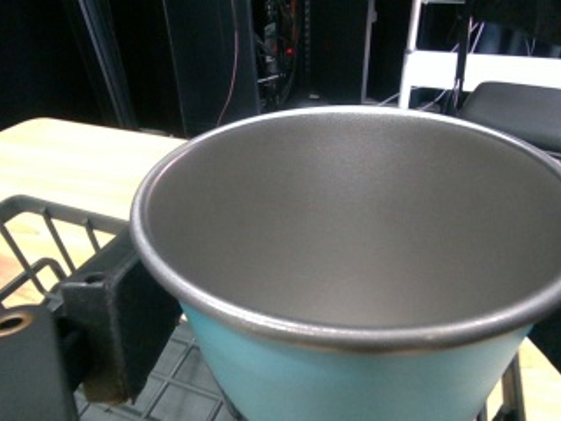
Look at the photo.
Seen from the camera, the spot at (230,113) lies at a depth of 1.5 m.
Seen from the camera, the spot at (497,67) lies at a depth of 1.5 m.
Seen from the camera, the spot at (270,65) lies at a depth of 1.9 m.
